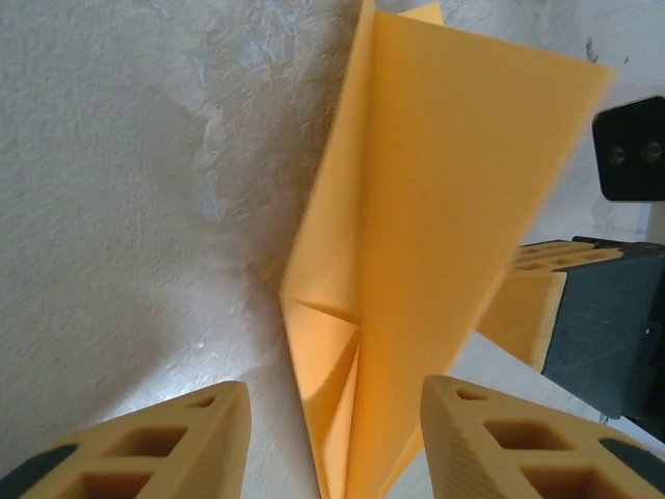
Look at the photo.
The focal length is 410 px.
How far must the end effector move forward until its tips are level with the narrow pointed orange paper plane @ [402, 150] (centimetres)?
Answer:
Approximately 5.4 centimetres
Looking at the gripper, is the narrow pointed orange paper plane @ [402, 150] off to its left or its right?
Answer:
Right
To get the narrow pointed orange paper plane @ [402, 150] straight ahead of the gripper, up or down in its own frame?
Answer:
Up
